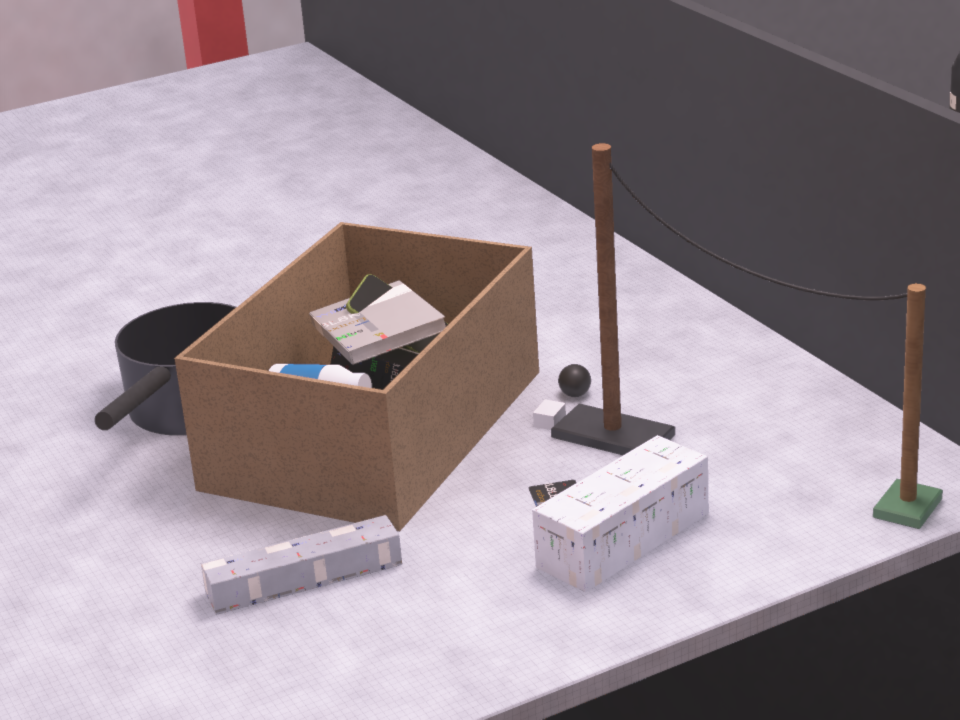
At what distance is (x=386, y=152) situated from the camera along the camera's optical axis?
3095mm

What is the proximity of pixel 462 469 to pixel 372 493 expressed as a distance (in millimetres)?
151

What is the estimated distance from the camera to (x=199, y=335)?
8.037 feet

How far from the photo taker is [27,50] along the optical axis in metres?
4.931

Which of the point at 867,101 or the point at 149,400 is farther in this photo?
the point at 149,400

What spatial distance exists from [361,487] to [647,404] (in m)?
0.400

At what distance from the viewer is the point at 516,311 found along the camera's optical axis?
2316 mm

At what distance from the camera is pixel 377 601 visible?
1997 millimetres

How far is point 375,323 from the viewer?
2248mm

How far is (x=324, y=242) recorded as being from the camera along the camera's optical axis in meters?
2.392

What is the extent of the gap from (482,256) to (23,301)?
715 mm

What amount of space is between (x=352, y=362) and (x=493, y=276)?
0.259 metres

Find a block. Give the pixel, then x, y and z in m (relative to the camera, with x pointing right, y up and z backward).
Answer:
[548, 414], at (0.080, -0.063, -2.276)

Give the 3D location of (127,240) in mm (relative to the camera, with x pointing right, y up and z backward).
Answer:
(-514, 174, -2855)

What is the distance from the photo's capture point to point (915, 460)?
204.5 centimetres

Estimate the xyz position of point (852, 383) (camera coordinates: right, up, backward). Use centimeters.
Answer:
(44.4, -2.8, -233.3)

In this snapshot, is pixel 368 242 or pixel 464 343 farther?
pixel 368 242

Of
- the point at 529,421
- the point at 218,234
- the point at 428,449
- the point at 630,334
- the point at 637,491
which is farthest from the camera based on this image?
the point at 218,234
